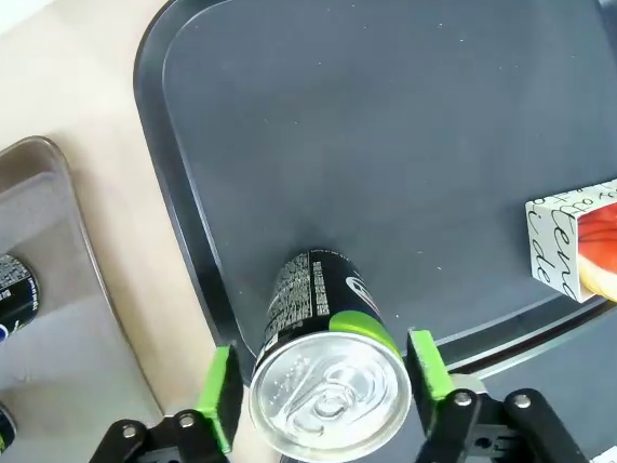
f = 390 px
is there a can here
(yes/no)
yes

